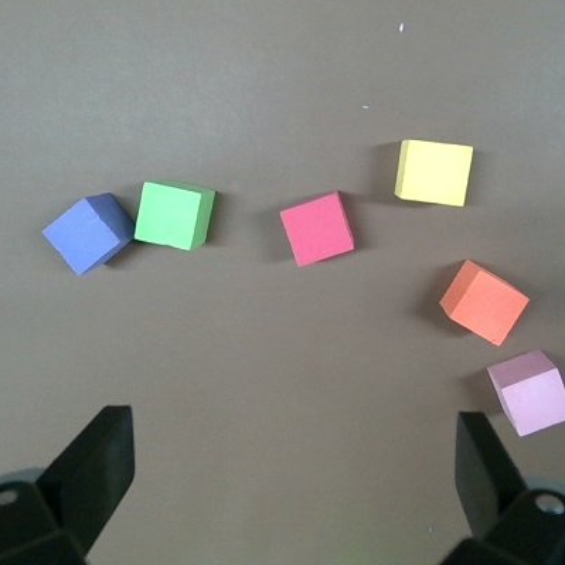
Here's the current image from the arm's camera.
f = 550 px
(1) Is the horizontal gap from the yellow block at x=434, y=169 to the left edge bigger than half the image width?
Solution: yes
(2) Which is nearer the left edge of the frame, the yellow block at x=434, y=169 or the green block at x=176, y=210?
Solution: the green block
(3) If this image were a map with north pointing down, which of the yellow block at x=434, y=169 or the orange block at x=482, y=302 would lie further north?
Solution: the orange block
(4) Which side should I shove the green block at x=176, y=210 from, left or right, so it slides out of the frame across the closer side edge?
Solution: right
